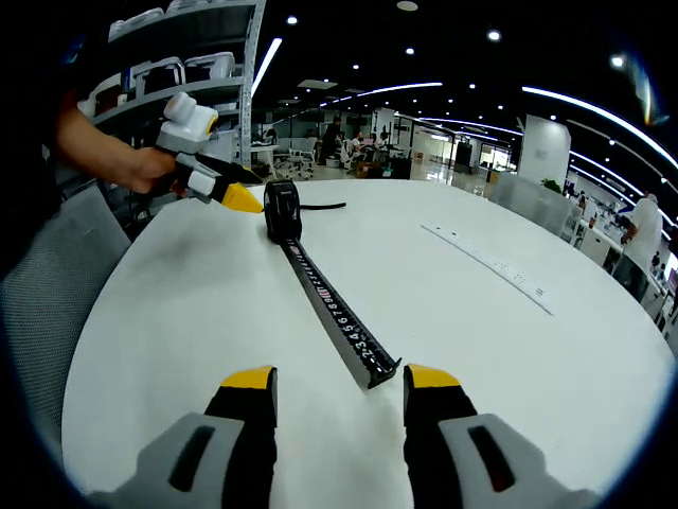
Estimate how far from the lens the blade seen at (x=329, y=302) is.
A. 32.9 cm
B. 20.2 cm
B
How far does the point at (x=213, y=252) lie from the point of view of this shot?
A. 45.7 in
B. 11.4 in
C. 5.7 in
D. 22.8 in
B
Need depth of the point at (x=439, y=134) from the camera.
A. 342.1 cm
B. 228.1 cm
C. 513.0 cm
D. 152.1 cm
C
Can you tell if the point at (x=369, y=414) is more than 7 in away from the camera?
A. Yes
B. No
B
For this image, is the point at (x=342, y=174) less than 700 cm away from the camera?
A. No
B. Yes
B
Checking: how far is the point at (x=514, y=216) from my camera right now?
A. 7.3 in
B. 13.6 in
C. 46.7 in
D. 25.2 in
D
